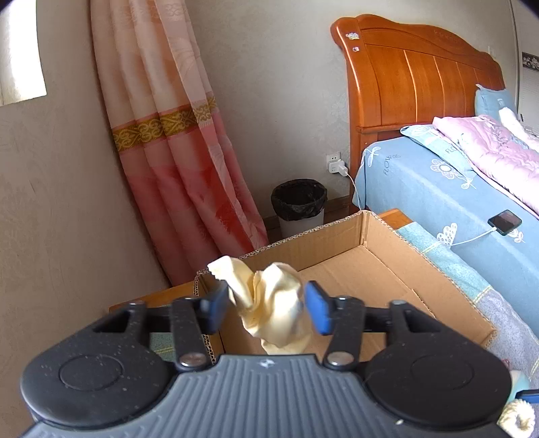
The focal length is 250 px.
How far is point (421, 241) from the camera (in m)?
0.370
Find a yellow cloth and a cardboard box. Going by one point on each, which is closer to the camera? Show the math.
Yellow cloth: pixel (268, 297), depth ~ 13.6 cm
Cardboard box: pixel (354, 256), depth ~ 35.4 cm
Comparison: 13.6 < 35.4
Answer: yellow cloth
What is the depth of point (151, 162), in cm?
60.2
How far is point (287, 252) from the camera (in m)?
0.324
